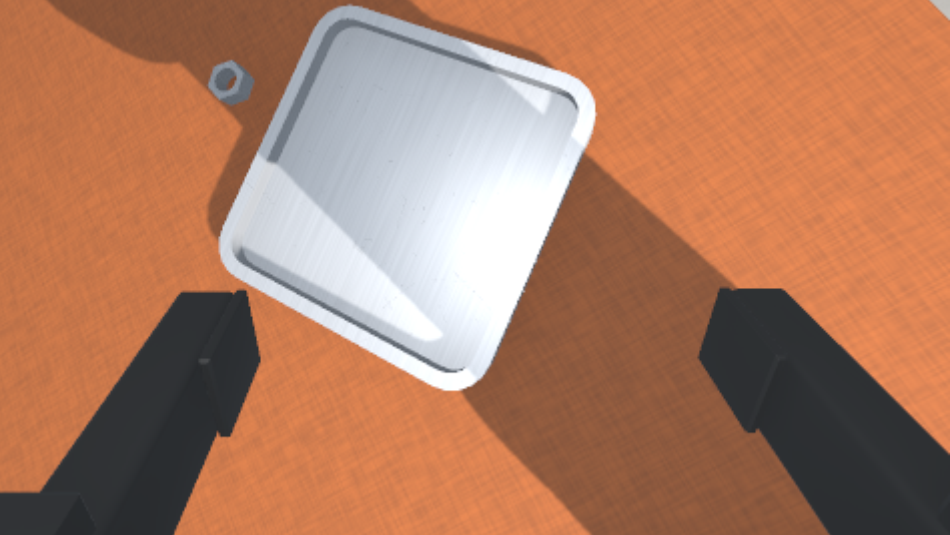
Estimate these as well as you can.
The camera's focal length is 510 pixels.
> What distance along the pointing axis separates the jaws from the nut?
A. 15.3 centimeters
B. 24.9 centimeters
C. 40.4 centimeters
A
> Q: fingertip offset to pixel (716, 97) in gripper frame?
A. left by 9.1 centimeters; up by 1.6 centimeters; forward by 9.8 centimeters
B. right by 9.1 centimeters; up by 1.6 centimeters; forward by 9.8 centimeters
B
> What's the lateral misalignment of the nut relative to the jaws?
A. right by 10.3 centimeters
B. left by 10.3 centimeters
B
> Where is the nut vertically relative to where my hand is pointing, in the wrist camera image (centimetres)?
Up by 0.8 centimeters.
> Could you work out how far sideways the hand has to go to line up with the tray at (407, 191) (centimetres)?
Left by 1.9 centimeters.
